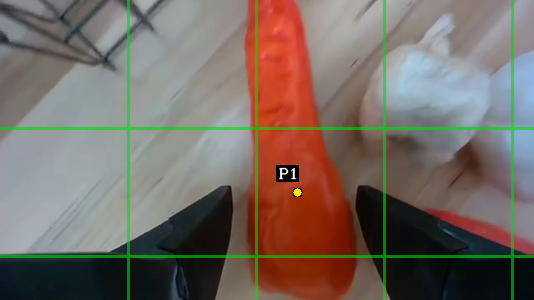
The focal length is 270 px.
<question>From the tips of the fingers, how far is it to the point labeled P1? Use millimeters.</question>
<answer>18</answer>
